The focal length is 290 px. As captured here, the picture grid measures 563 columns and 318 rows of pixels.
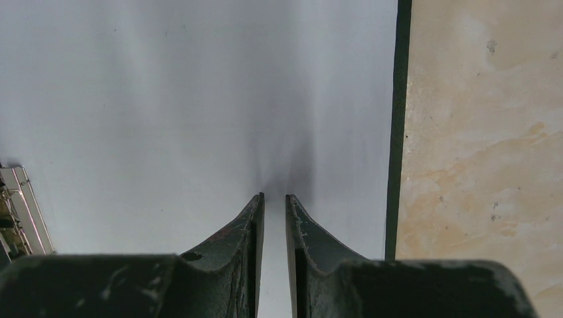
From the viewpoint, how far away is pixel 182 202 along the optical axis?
0.159 m

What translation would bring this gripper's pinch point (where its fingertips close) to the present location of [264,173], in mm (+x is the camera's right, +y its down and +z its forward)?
(-5, -14, 0)

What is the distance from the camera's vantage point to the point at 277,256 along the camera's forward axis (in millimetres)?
164

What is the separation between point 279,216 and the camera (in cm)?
15.6

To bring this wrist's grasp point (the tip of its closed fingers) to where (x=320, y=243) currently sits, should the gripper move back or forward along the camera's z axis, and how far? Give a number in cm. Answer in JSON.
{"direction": "back", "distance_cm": 6.5}

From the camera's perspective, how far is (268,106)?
13.7 cm

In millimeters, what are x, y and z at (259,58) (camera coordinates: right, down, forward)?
(-10, -47, 131)

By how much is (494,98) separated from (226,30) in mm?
123

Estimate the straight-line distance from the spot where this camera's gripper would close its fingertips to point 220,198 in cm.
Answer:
3.0

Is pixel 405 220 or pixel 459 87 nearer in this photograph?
pixel 459 87

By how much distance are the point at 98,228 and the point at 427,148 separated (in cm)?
18.9

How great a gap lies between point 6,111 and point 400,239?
222mm

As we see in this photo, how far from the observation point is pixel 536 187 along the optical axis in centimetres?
13.6

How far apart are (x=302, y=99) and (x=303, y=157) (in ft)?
0.093

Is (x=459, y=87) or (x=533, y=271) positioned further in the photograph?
(x=533, y=271)

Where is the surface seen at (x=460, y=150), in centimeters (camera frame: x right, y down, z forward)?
(8.5, -0.5, 13.5)

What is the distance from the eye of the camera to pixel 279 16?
0.124 m

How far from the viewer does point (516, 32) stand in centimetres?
11.6

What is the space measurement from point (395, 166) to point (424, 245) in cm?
4.9

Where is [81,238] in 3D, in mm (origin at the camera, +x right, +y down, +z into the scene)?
(-124, 48, 175)

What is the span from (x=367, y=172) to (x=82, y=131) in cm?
15.1

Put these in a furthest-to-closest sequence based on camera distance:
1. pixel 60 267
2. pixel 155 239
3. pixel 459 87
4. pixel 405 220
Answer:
pixel 155 239
pixel 405 220
pixel 459 87
pixel 60 267

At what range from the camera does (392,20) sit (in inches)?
4.72

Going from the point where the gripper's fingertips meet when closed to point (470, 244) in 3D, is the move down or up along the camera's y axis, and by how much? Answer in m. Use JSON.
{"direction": "down", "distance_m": 0.023}

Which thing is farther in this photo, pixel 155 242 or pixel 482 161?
pixel 155 242

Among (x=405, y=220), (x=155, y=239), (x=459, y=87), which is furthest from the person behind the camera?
(x=155, y=239)

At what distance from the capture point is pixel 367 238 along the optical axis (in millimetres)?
155
